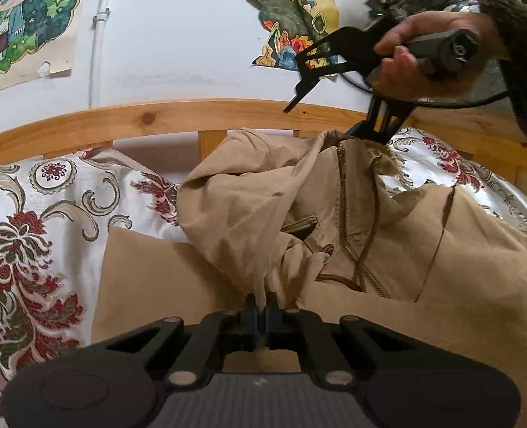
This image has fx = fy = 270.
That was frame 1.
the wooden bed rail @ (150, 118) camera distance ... 372 mm.
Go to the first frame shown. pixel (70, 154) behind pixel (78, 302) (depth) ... 138 mm.
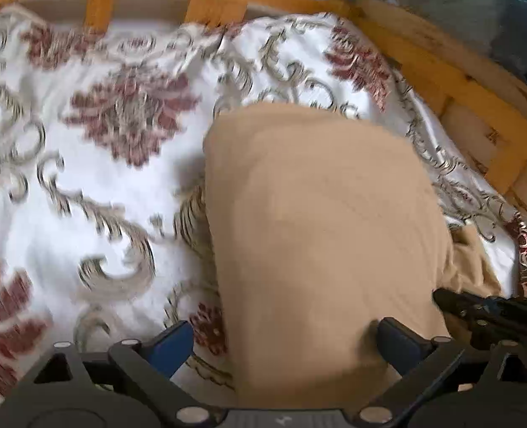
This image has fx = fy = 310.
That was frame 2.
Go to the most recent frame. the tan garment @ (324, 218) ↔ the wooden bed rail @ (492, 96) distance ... 483 mm.
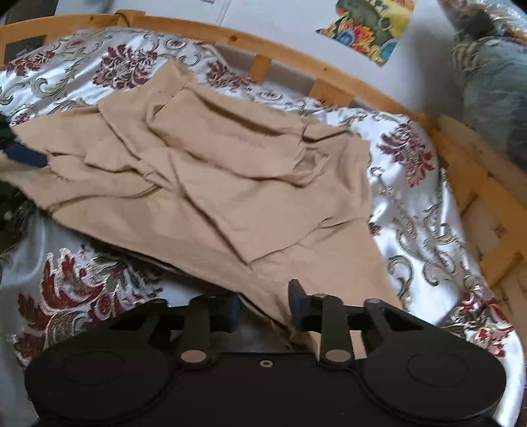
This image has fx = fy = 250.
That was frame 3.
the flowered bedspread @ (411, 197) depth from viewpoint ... 432 mm.
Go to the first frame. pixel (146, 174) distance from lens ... 358 mm.
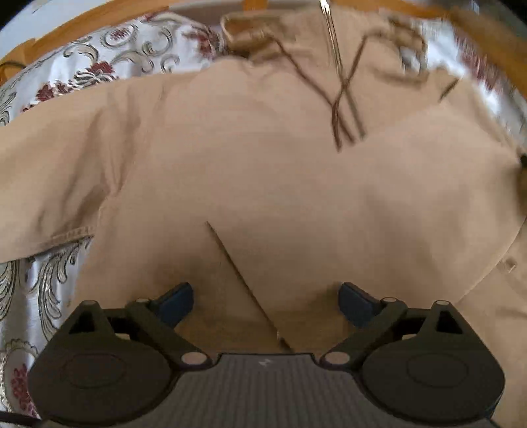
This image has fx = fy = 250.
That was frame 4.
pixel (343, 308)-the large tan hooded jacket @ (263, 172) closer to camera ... Pixel (343, 308).
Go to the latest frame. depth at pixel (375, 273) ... 163 mm.
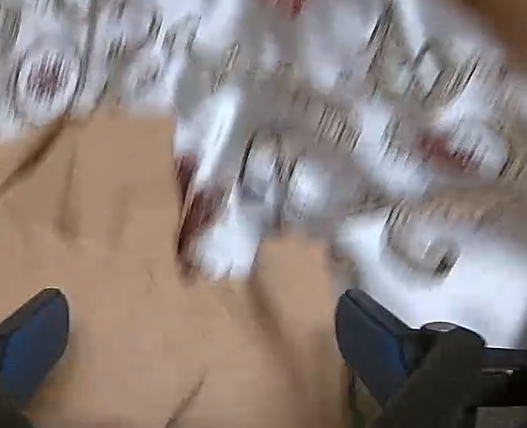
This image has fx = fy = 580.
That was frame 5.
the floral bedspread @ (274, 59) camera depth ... 386 mm.
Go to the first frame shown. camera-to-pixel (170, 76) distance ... 424 mm.
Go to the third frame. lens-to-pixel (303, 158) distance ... 393 mm.
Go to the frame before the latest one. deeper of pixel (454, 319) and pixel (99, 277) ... Pixel (99, 277).
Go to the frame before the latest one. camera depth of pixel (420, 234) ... 176 mm.
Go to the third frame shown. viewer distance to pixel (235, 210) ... 285 mm.
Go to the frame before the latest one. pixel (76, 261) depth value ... 139 mm.
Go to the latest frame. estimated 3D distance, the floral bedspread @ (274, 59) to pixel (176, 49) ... 67 mm.
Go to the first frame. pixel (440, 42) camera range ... 138 mm.
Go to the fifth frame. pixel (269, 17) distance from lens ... 402 mm.
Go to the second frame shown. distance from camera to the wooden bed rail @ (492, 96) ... 404 mm.
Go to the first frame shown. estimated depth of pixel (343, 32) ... 216 mm.
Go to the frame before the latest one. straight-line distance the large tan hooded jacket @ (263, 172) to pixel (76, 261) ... 165 mm.
